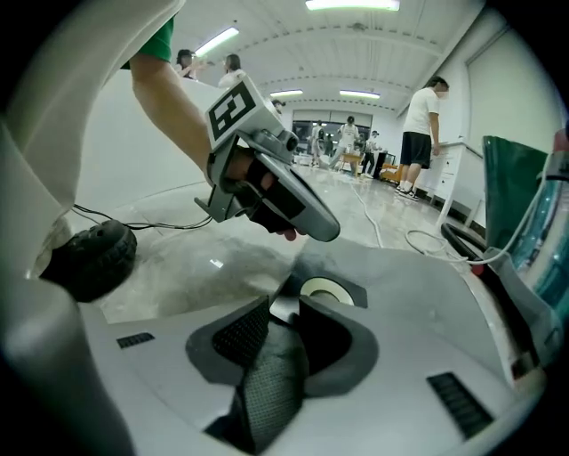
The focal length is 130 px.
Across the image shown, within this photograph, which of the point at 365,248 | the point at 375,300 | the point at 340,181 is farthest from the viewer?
the point at 340,181

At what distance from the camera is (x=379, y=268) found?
194 mm

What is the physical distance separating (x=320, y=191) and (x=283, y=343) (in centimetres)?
65.2

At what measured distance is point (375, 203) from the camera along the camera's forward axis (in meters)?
0.612

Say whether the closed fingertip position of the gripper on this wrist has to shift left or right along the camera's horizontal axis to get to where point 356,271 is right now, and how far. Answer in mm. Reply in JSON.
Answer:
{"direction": "right", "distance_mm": 116}

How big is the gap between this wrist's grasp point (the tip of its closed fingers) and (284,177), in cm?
9.7

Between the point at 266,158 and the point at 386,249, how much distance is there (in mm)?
290

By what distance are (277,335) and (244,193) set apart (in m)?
0.153

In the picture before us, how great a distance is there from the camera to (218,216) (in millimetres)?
158

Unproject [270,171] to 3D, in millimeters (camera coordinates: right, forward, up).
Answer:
(-12, 113, 52)

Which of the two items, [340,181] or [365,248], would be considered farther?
[340,181]

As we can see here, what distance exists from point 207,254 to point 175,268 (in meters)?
0.052

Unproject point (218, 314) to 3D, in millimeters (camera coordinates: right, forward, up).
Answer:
(-39, 68, -50)

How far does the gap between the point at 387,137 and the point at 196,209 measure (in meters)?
5.892

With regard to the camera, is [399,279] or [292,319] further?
[399,279]

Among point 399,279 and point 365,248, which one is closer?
point 399,279

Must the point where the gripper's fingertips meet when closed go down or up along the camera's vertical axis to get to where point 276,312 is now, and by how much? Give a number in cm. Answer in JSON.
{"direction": "down", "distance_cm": 3.1}

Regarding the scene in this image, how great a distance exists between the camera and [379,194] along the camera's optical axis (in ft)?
2.984

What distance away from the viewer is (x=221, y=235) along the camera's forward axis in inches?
9.43

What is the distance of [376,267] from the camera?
19.6cm

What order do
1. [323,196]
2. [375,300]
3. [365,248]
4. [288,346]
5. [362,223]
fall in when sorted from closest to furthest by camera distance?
[288,346] → [375,300] → [365,248] → [362,223] → [323,196]

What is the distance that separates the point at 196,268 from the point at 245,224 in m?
0.139

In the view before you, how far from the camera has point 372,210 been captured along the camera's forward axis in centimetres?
49.3

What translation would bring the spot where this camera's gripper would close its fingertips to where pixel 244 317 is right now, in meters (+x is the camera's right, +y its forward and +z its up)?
(-0.019, -0.031, -0.002)

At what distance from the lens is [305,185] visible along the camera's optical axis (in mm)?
160

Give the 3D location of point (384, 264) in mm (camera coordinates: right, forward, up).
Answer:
(176, 203, -61)

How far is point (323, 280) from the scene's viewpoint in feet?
0.540
